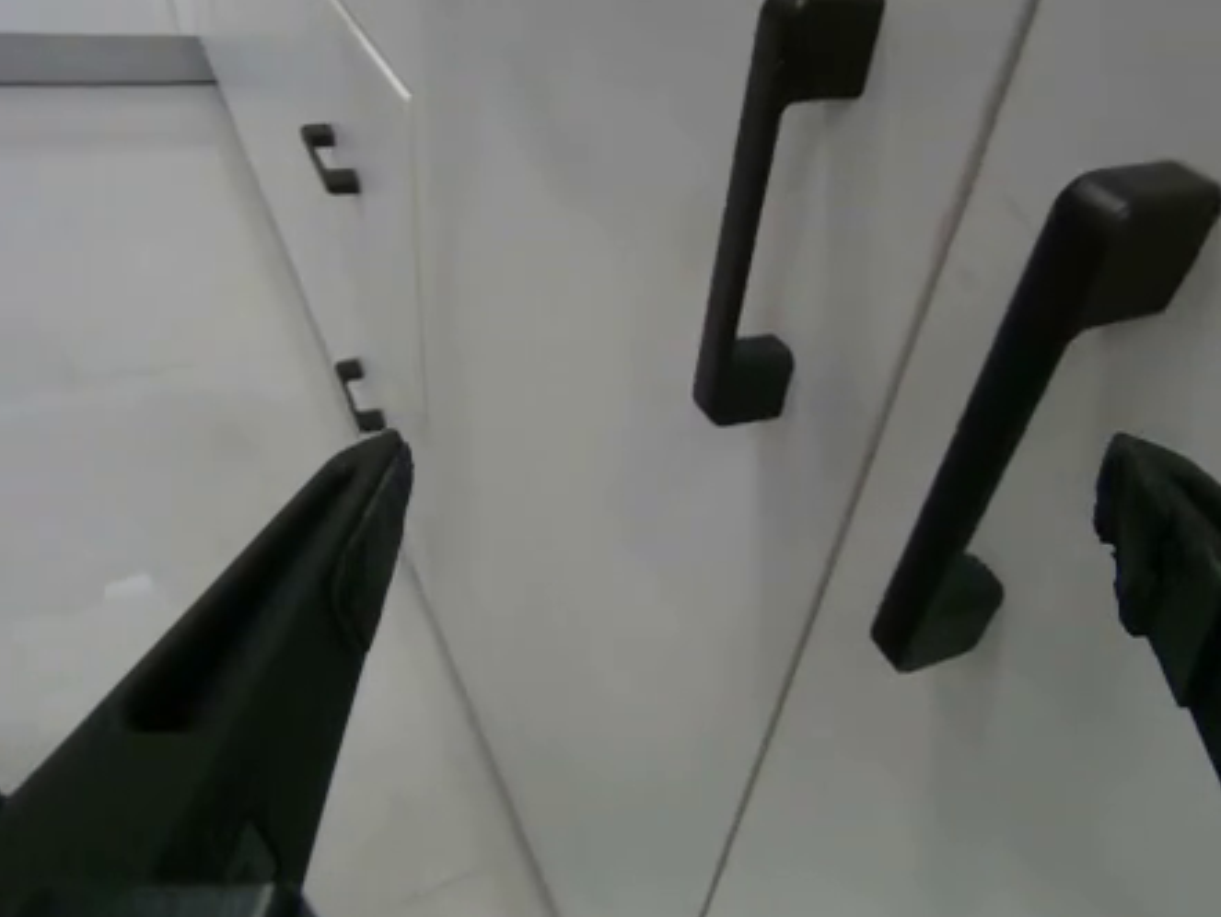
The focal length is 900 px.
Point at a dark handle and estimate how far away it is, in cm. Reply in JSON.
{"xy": [1133, 211], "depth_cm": 12.1}
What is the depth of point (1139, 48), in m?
0.134
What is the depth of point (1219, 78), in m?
0.125
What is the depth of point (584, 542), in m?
0.400
